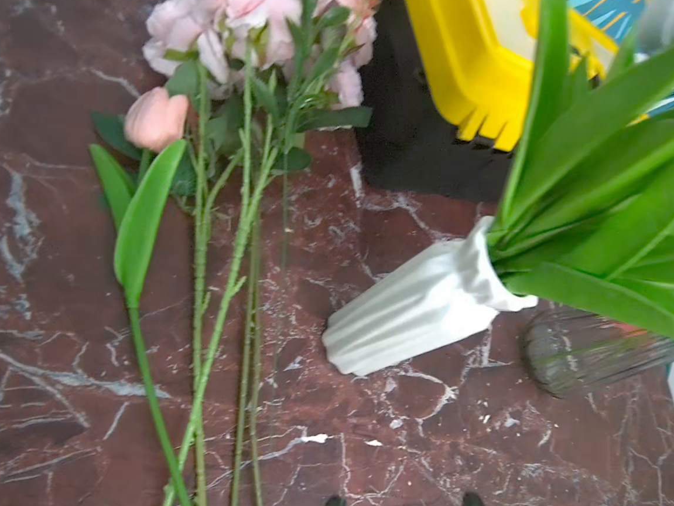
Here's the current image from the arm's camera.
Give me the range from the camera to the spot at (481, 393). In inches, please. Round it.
~16 inches
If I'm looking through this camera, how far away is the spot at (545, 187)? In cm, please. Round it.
~16 centimetres
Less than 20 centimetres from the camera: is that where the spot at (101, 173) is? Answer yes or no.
no
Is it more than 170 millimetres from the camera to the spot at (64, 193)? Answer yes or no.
yes
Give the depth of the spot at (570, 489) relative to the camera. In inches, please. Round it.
~16 inches
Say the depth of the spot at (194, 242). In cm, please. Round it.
~33 centimetres
